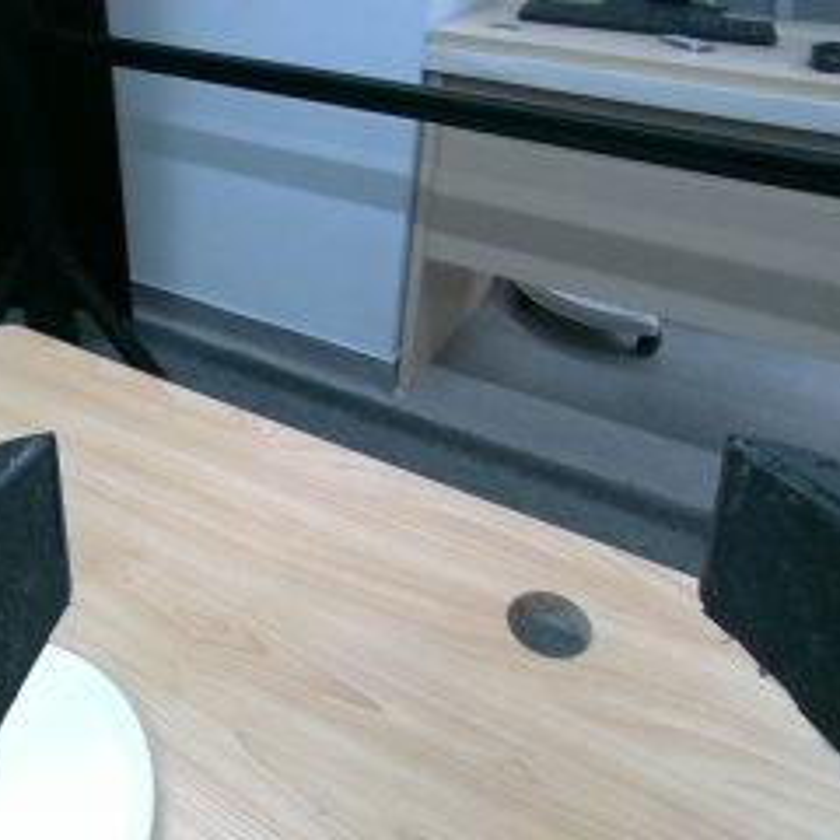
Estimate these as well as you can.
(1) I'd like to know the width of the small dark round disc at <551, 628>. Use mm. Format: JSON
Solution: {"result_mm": 48}
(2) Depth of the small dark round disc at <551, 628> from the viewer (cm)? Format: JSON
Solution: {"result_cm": 45.1}
